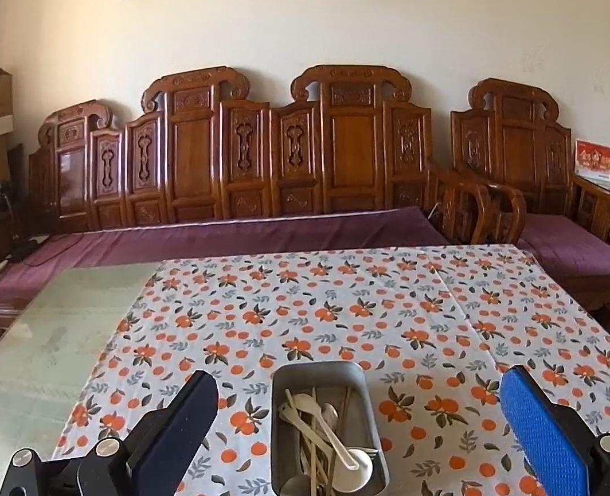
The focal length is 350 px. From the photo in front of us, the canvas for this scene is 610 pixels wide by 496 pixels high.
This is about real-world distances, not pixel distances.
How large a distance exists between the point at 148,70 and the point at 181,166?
527 millimetres

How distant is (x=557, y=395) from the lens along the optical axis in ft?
1.324

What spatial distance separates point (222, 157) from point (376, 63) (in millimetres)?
798

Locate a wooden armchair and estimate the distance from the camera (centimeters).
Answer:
(562, 238), 113.9 centimeters

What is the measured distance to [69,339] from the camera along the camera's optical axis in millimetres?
610

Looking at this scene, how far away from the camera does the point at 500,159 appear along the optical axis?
1.441 metres

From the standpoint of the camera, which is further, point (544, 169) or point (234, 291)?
point (544, 169)

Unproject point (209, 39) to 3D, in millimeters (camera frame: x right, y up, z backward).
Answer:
(-470, 951, -1375)

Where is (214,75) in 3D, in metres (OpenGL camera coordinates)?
(-0.425, 0.761, -1.405)

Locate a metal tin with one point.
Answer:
(328, 495)

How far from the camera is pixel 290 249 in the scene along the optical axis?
1202 millimetres

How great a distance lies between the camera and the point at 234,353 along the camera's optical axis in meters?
0.571

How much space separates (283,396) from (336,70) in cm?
135.6

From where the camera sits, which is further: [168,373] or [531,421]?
[168,373]

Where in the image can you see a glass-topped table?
[46, 342]

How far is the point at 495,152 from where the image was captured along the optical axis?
143.7cm

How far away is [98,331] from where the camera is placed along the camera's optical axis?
0.636 m

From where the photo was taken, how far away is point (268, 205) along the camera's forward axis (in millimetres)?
1527

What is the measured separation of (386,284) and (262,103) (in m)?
1.065

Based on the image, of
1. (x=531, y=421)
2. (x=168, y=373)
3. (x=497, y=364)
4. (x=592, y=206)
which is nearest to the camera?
(x=531, y=421)

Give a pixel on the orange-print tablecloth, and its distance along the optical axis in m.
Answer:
(361, 319), 0.637 m
